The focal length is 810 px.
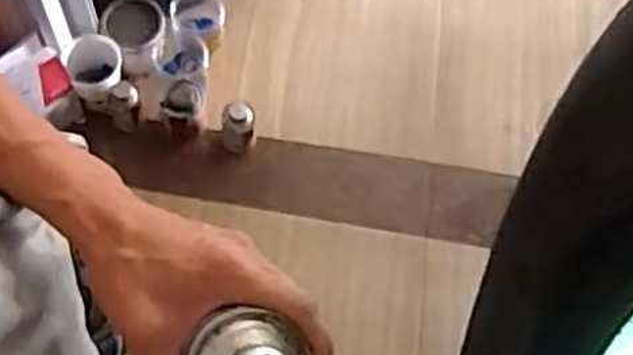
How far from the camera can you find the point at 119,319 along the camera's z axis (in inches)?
16.85

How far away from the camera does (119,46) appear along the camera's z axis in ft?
5.089

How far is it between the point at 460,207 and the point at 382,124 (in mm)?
217

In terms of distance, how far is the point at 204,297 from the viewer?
1.425 feet

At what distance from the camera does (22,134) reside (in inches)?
17.21

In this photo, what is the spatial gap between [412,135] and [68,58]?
2.274 feet

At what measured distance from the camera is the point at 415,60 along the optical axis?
172.3 cm

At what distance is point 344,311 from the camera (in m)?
1.539

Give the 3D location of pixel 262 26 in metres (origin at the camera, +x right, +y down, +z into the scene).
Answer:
(-0.117, -0.325, 1.735)

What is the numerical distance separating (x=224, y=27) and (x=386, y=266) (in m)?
0.568

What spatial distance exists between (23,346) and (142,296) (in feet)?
0.263

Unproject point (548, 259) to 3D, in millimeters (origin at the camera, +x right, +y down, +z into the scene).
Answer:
(104, 37, 402)

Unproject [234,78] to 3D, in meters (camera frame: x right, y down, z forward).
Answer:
(-0.173, -0.206, 1.686)

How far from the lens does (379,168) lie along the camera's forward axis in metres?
1.599

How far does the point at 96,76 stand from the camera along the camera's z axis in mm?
1562

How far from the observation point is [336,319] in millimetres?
1538
